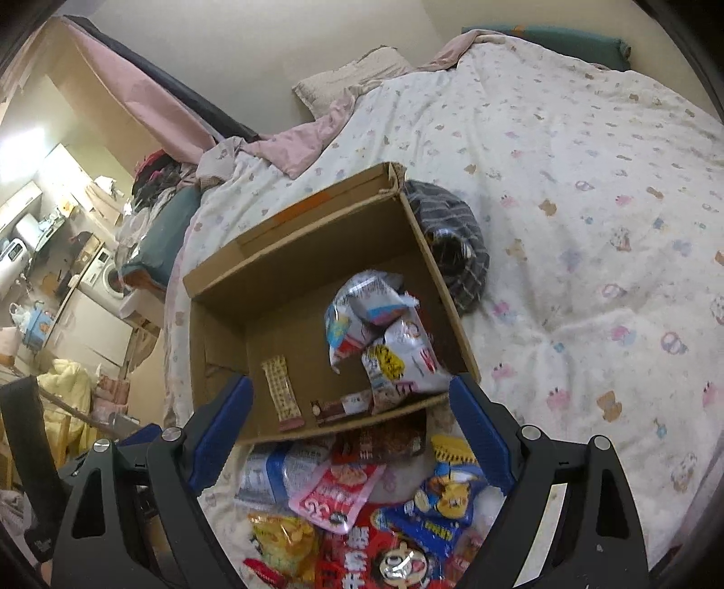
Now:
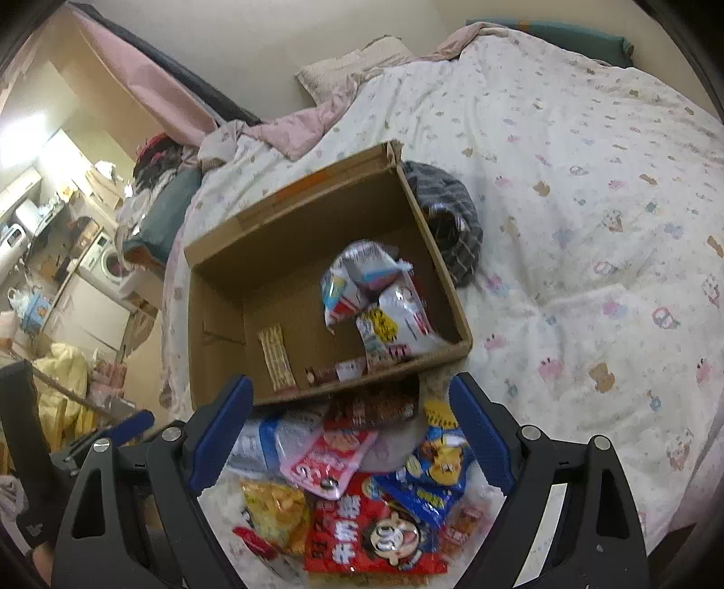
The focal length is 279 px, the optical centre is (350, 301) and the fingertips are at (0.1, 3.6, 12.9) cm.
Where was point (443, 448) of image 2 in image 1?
[450, 484]
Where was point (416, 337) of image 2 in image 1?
[424, 374]
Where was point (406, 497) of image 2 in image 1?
[414, 529]
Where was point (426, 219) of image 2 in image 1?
[431, 246]
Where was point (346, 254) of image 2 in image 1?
[350, 290]
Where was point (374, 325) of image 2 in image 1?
[380, 363]
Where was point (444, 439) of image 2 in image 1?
[452, 476]
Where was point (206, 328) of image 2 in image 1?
[208, 358]
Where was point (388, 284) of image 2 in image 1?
[394, 319]
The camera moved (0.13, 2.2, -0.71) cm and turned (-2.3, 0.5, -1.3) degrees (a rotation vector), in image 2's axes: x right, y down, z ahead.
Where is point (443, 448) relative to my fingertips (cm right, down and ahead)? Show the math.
Same point in image 1: (450, 484)
Lens distortion: too large to triangulate
Depth by eye ≈ 17.8 cm
Right of the camera ≈ 6.9 cm
Down from the camera ≈ 10.9 cm
Offset = (right, down, depth) - fingertips = (6.9, 10.9, 17.8) - (0.1, 3.6, 12.9) = (6.8, 7.3, 4.9) cm
Between the fingers? no
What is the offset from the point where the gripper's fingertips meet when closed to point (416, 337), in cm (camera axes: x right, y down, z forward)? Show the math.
Same point in image 1: (424, 374)
Lens distortion: too large to triangulate
Depth by eye ≈ 22.6 cm
Right of the camera ≈ 5.5 cm
Down from the camera ≈ 3.0 cm
Offset = (right, down, depth) - fingertips = (5.5, 3.0, 22.6) - (0.1, 3.6, 12.9) = (5.4, -0.6, 9.7) cm
Between the fingers? no
